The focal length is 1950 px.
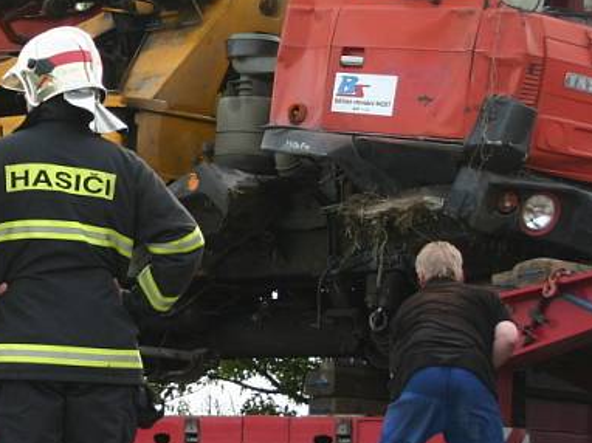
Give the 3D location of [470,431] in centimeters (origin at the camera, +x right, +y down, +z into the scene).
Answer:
(72, 87, 816)

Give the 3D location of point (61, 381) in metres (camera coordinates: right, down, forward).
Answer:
(-0.69, 0.47, 5.73)

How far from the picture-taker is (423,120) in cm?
904

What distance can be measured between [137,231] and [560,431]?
151 inches

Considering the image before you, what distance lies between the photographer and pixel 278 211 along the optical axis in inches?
403

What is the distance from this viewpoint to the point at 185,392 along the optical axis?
12.4m

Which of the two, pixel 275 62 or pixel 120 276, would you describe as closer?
pixel 120 276

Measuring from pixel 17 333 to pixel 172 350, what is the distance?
535cm

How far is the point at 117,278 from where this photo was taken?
19.7ft

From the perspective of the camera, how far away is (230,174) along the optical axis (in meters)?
9.86

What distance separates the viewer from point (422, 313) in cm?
820

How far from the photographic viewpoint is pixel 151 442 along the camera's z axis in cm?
1010

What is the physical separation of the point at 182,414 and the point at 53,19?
8.63ft

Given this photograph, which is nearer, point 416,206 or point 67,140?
point 67,140

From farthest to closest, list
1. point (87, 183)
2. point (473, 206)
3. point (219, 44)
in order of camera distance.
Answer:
point (219, 44) → point (473, 206) → point (87, 183)

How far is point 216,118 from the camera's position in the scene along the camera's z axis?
10.4m

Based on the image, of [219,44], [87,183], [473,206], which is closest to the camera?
[87,183]

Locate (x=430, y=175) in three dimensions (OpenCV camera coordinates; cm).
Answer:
(62, -21, 907)

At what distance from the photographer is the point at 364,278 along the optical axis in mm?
9817

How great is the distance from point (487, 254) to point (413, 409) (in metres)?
1.25

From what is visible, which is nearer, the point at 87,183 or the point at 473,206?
the point at 87,183

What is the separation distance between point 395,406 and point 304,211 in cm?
212

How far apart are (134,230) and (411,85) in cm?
330
